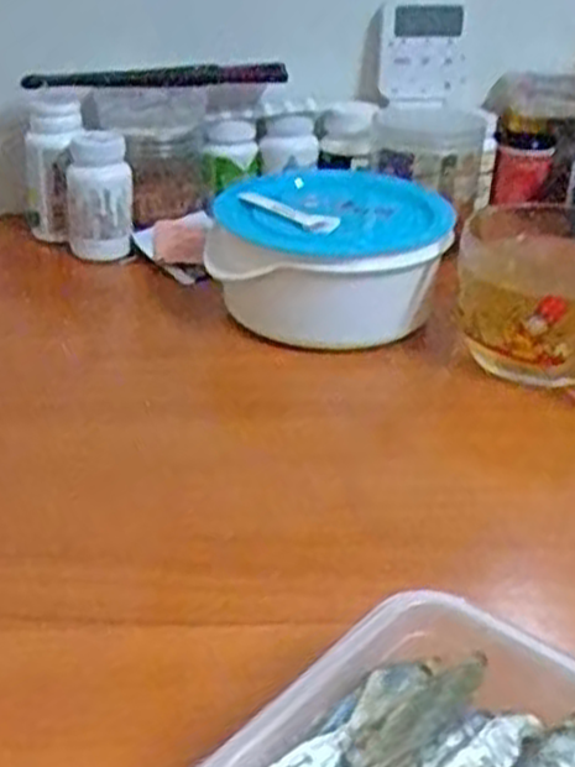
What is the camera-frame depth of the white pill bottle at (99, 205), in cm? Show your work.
Edge pixels: (98, 130), (100, 263)
True size across the view ≈ 10.4 cm
Size in the image = √((100 - 98)² + (263 - 130)²) = 133 px
Focal length ≈ 960 px
Depth = focal length × true size / size in the image = 960 × 10.4 / 133 = 75.1 cm
